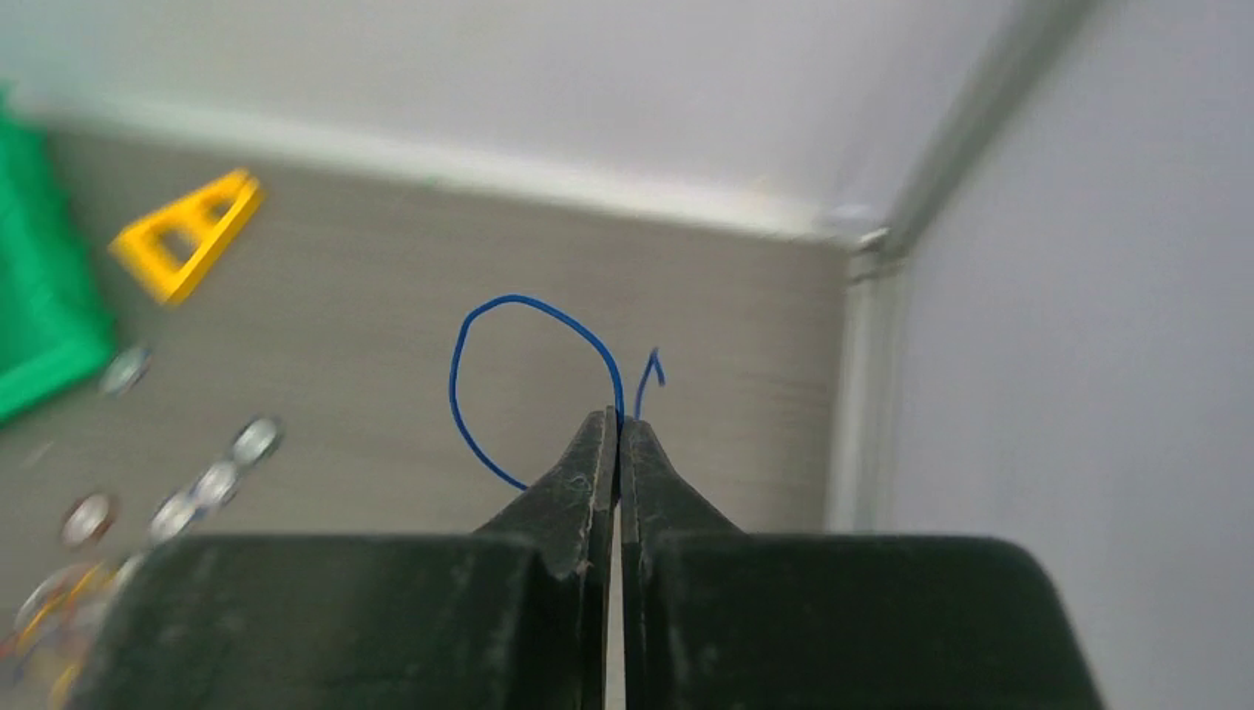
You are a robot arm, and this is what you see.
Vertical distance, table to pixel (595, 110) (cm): 10.7
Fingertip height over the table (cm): 38.4
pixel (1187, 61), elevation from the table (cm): 33.5
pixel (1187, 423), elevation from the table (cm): 31.3
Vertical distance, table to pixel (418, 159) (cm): 1.6
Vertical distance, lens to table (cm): 53.0
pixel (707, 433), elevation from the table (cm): 0.0
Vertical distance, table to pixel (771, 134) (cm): 10.3
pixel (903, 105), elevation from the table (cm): 15.0
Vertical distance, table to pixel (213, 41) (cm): 13.4
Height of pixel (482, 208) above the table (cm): 0.0
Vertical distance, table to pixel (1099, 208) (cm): 28.1
